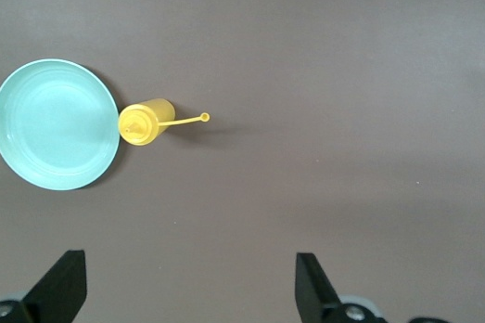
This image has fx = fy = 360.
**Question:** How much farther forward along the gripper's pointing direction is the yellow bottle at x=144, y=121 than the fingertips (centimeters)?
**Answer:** It's 24.1 cm.

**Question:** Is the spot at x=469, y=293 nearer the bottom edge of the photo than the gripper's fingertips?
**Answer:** Yes.

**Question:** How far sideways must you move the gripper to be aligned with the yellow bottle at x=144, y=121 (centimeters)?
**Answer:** Best guess: 6.8 cm to the left.

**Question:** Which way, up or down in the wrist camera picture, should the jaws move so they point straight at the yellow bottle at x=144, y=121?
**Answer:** Move the hand up.

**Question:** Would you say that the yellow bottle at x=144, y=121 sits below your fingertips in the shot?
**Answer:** No.

